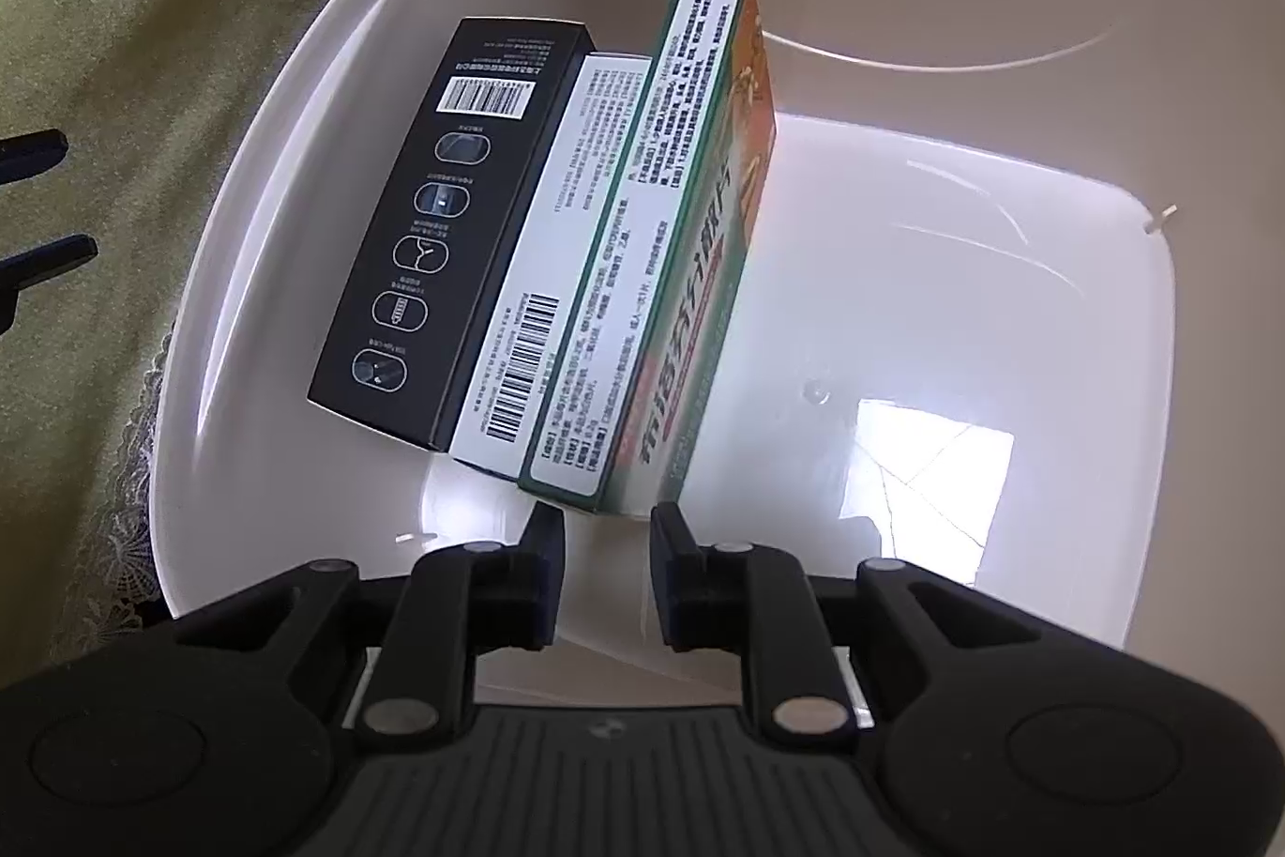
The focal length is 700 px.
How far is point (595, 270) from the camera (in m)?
0.152
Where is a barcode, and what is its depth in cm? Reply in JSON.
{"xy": [521, 368], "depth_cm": 16.2}
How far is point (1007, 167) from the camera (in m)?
0.208
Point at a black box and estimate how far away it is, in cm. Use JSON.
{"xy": [443, 233], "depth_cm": 17.0}
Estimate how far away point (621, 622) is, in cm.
20.5
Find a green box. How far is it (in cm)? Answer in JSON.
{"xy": [668, 251], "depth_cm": 14.8}
